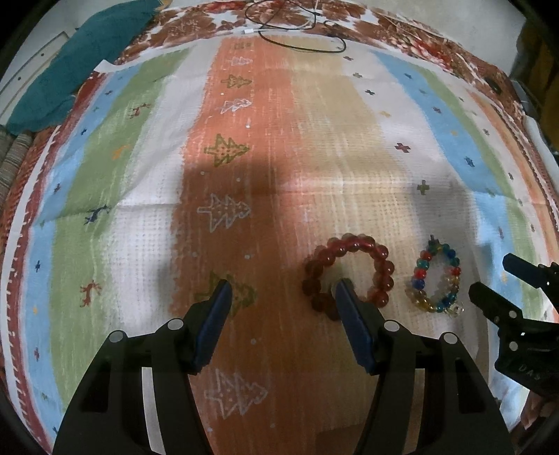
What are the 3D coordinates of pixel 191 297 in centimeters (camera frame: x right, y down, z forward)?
(-6.5, 4.7, 13.7)

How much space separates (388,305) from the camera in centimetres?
14.7

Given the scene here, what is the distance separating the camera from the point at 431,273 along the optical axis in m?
0.157

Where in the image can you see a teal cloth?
[70,70]

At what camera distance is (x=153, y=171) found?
17.3 centimetres

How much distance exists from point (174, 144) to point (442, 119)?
0.394m

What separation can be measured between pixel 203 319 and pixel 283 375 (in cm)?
8.0

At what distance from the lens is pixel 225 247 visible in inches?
6.08

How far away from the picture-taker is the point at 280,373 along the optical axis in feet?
0.399

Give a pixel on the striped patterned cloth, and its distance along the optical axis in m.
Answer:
[104,182], 0.169 m

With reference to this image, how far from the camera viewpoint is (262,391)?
0.376ft

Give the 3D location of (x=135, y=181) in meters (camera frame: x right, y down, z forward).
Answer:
(-0.145, -0.049, 0.170)

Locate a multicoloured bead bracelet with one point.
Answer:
(421, 280)

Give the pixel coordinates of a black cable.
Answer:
(303,49)

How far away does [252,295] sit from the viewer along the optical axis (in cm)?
14.3

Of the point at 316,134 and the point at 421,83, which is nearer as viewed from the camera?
the point at 316,134

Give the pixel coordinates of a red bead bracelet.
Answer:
[378,261]

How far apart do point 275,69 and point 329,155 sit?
0.183 meters

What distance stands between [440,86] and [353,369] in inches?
22.25

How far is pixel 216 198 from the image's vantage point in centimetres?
16.9

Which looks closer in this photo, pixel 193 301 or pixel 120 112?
pixel 193 301

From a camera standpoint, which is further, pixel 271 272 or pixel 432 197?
pixel 432 197
